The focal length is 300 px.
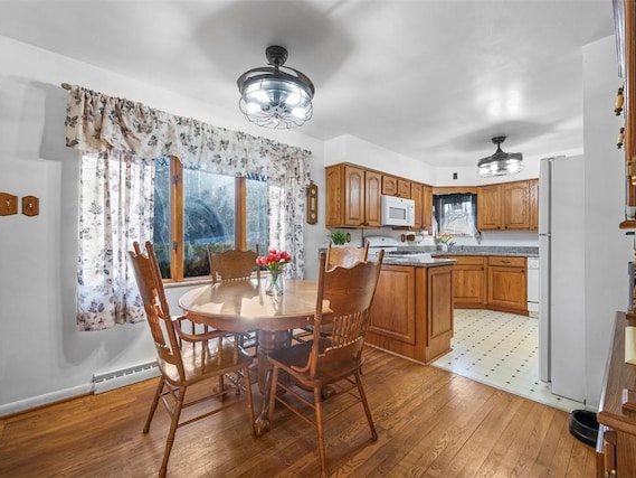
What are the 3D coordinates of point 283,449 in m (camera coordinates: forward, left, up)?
(1.59, 0.19, -1.12)

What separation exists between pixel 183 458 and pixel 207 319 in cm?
73

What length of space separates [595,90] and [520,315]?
332 cm

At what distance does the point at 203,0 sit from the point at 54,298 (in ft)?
7.09

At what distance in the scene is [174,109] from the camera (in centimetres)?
266

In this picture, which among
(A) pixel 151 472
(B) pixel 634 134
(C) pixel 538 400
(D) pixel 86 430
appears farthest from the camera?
(C) pixel 538 400

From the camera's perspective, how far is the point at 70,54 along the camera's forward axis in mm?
2110

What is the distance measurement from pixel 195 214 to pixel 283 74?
1632mm

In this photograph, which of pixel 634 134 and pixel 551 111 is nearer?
pixel 634 134

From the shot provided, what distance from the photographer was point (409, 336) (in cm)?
274

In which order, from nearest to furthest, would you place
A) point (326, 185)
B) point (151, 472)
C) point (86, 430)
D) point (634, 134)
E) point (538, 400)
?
point (634, 134)
point (151, 472)
point (86, 430)
point (538, 400)
point (326, 185)

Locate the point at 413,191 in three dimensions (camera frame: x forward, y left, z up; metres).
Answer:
(4.94, -1.56, 0.77)

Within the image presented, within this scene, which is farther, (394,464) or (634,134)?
(394,464)

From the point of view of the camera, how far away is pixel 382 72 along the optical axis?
2.34 meters

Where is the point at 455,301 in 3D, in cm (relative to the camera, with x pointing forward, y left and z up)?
(475, -217, -99)

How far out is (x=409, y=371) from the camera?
8.28 feet

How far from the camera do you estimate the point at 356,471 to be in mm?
1442

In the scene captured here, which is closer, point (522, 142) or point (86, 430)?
point (86, 430)

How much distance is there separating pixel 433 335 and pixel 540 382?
808 mm

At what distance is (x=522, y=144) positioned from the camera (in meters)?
4.19

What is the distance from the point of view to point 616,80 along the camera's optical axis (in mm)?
1890

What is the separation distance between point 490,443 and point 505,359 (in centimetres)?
134

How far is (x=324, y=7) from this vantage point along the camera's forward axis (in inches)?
65.8
